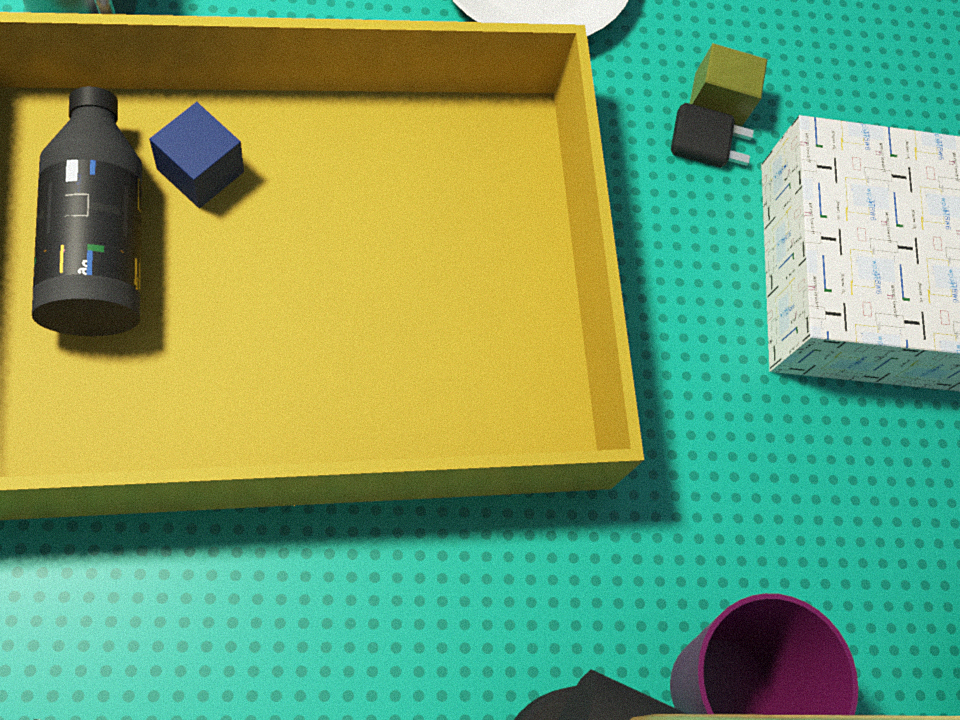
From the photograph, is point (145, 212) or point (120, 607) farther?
point (145, 212)

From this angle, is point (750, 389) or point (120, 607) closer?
point (120, 607)

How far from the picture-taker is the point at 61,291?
2.111ft

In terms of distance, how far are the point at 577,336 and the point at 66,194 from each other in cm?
33.3

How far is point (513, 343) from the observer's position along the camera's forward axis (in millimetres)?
740

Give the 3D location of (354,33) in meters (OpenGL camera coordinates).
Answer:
(-0.081, 0.212, -0.723)

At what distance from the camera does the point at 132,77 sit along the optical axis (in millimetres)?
748

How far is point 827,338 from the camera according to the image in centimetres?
70.2

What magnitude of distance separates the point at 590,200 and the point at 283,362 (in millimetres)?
223

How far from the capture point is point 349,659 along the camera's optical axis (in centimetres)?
66.0

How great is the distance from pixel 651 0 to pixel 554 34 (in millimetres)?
151

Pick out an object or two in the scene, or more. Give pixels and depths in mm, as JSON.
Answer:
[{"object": "block", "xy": [729, 82], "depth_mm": 791}, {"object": "bottle", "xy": [88, 223], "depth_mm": 659}]

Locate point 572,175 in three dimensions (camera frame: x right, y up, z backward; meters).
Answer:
(0.063, 0.126, -0.764)

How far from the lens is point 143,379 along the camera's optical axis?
2.279 feet

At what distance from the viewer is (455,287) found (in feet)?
2.451

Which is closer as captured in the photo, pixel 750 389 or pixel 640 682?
pixel 640 682

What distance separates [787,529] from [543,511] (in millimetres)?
162

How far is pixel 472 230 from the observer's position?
2.504 ft
